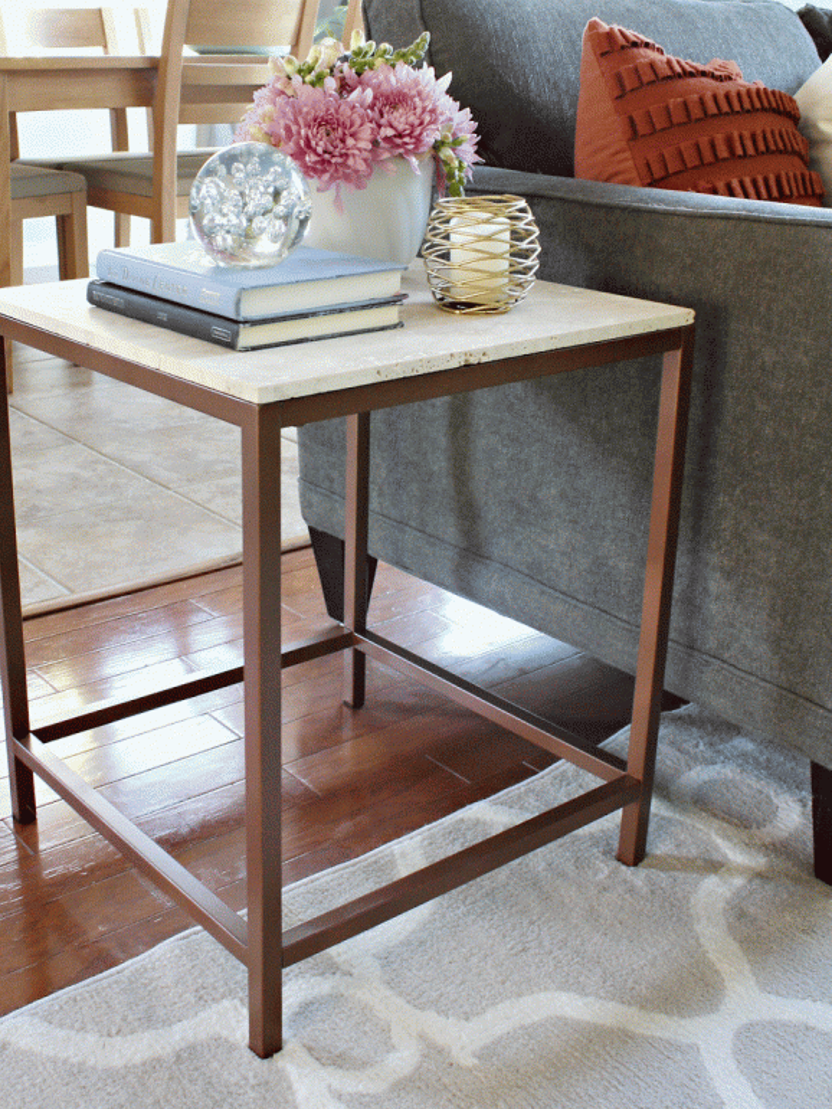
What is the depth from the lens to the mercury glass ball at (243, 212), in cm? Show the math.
Opposite edges: (250, 141), (250, 267)
True size across the view ≈ 10.1 cm
Apparent size = 267 - 141 = 126 px
Focal length ≈ 1250 px
Depth = focal length * true size / apparent size = 1250 * 10.1 / 126 = 100.2 cm
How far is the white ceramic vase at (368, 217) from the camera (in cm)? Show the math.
Opposite edges: (311, 208), (430, 208)
True size across the view ≈ 10.9 cm
Apparent size = 430 - 311 = 119 px
Depth = focal length * true size / apparent size = 1250 * 10.9 / 119 = 114.5 cm
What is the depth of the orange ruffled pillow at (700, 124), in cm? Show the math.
Opposite edges: (574, 158), (824, 188)
True size across the view ≈ 27.8 cm
Apparent size = sqrt((824 - 574)^2 + (188 - 158)^2) = 252 px
Depth = focal length * true size / apparent size = 1250 * 27.8 / 252 = 137.9 cm
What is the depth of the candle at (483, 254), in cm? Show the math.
Opposite edges: (479, 211), (479, 309)
True size across the view ≈ 8.3 cm
Apparent size = 309 - 211 = 98 px
Depth = focal length * true size / apparent size = 1250 * 8.3 / 98 = 105.9 cm
